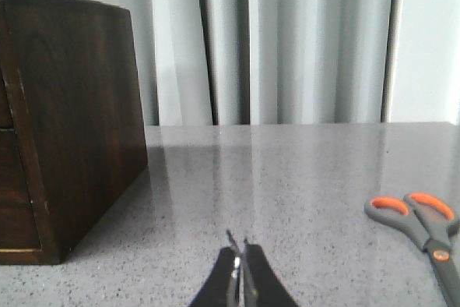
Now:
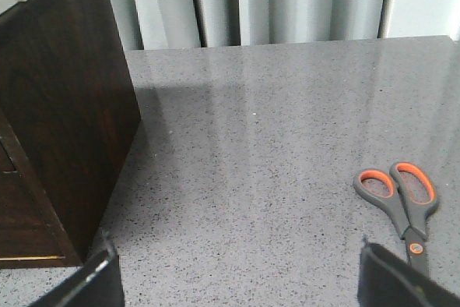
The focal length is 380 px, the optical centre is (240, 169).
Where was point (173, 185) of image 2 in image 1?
[171, 207]
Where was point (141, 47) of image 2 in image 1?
[157, 124]
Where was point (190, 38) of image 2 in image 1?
[203, 117]
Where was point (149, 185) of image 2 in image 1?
[147, 208]
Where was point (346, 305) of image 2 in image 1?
[364, 306]
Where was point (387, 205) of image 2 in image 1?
[403, 222]
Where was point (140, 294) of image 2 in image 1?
[119, 289]
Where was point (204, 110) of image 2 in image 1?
[211, 160]
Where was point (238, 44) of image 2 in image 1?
[248, 123]
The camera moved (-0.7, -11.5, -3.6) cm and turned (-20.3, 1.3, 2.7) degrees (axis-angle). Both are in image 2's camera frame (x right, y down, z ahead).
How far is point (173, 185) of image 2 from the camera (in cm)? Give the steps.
Match in image 1: (171, 207)
Lens distortion: small
Corrected for the turn = (171, 207) rotated by (20.3, -1.3, -2.7) degrees = (159, 74)
Parallax in y = 74 − 185 = -111 px
Pixels from centre = 74 − 169 = -95 px
Depth = (focal length × move down − pixels from centre × move ahead) / parallax = (380 × (-11.5) − (-95) × (-3.6)) / (-111) = (-4370 − 342) / (-111) = -4712 / (-111) = 42.5 cm
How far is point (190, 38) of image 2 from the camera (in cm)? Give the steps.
Match in image 1: (203, 117)
Lens distortion: small
Corrected for the turn = (203, 117) rotated by (20.3, -1.3, -2.7) degrees = (183, -32)
Parallax in y = -32 − 38 = -70 px
Pixels from centre = -32 − 169 = -201 px
Depth = (focal length × move down − pixels from centre × move ahead) / parallax = (380 × (-11.5) − (-201) × (-3.6)) / (-70) = (-4370 − 723.6) / (-70) = -5093.6 / (-70) = 72.8 cm
